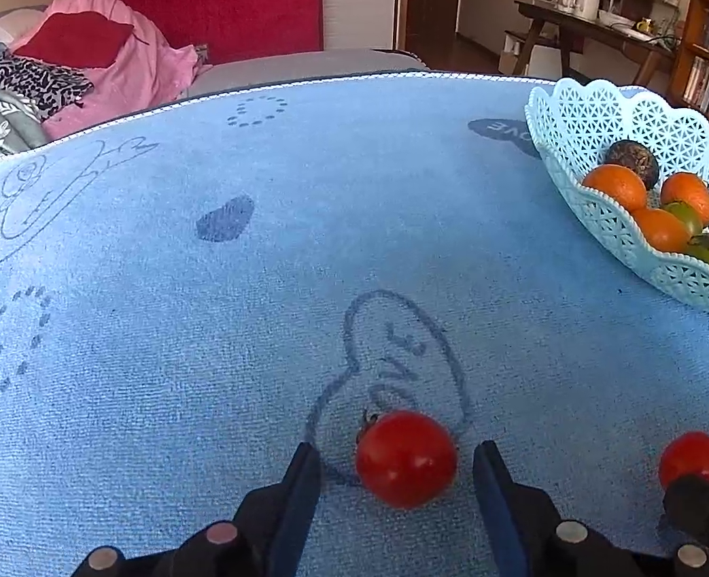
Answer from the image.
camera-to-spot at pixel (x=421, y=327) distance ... 16.5 cm
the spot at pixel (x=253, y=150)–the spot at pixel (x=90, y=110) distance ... 102.0 cm
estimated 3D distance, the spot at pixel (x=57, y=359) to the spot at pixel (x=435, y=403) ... 16.5 cm
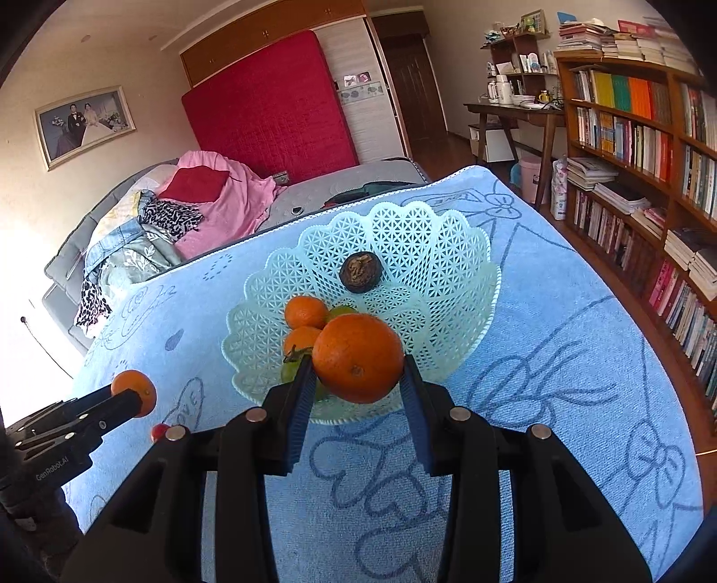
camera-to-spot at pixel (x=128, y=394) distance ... 12.8 cm
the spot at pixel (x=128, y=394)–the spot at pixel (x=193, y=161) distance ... 223.5 cm
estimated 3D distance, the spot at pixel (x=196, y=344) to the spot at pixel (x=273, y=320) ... 12.9 cm
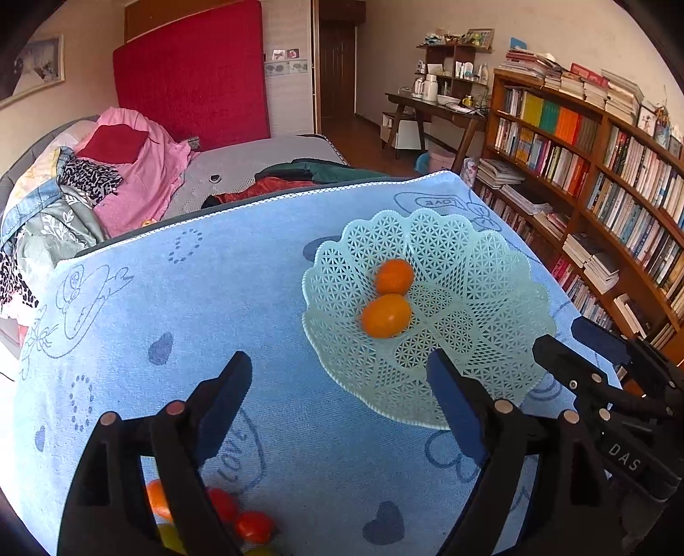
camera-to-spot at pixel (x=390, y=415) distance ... 13.7 cm
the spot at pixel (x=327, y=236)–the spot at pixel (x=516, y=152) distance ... 160.2 cm
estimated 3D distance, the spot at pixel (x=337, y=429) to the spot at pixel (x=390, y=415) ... 6.3 cm
